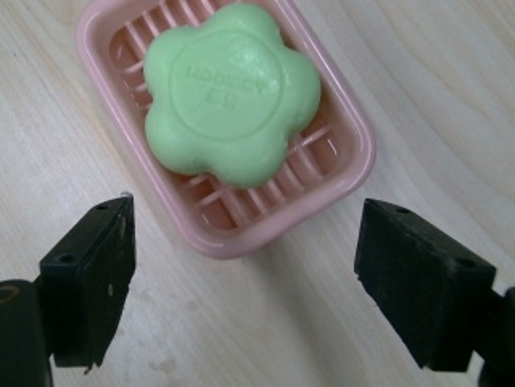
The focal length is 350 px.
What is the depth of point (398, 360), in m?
0.16
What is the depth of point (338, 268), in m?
0.16
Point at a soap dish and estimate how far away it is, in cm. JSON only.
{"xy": [230, 220], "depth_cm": 15.1}
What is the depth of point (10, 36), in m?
0.18
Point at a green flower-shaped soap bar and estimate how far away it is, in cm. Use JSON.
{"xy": [234, 87], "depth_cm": 11.8}
